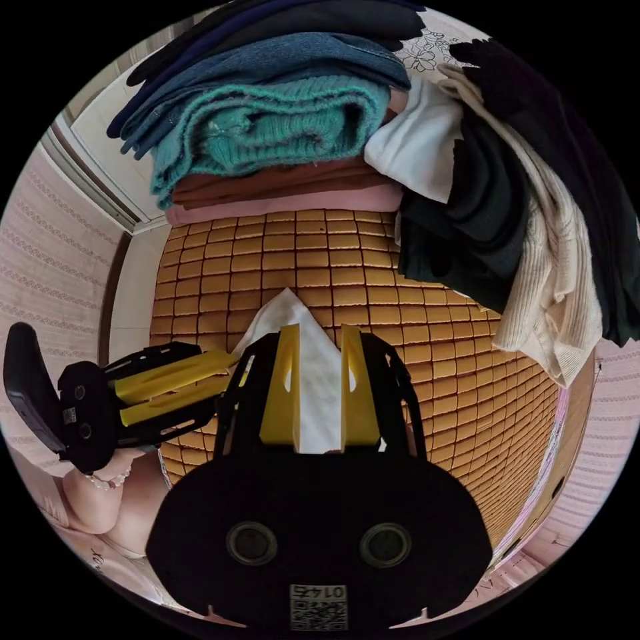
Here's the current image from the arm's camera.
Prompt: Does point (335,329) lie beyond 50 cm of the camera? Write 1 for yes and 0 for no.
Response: 0

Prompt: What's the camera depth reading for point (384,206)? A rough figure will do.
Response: approximately 24 cm

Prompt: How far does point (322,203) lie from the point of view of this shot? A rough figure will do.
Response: approximately 24 cm

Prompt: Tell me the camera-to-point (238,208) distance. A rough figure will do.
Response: approximately 24 cm

